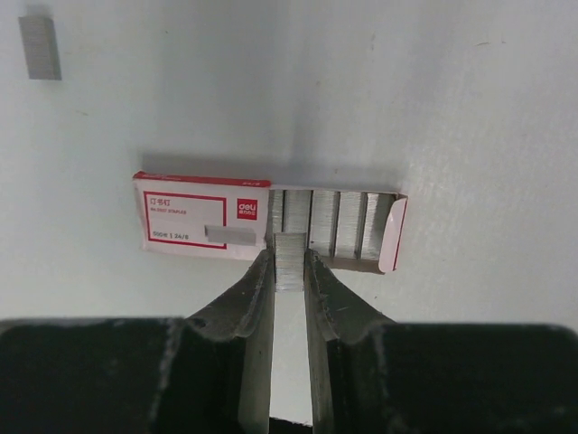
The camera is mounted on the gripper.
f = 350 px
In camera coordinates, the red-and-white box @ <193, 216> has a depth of 17.2 centimeters.
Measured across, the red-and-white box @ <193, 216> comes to 3.9 centimeters.
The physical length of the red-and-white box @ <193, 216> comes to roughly 6.5 centimeters.
